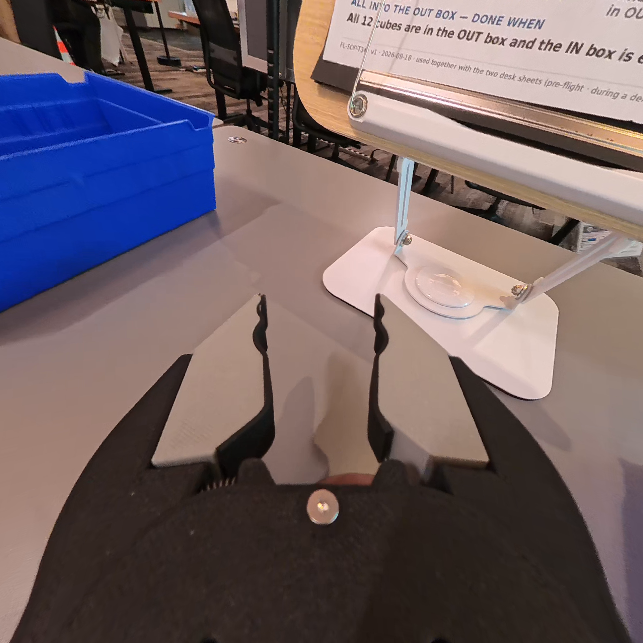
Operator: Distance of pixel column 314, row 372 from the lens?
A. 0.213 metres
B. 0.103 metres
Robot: A
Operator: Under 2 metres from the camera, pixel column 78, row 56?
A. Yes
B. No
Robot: B
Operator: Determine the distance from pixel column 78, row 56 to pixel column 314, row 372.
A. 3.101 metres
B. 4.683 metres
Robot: B
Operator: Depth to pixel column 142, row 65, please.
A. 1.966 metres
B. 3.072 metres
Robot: B
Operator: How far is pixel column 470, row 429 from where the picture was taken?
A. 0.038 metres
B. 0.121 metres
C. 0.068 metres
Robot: C
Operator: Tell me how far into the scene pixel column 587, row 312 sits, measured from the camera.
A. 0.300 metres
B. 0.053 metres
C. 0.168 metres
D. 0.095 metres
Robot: A
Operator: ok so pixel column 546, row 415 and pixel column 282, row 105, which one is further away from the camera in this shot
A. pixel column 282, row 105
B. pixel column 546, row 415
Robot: A
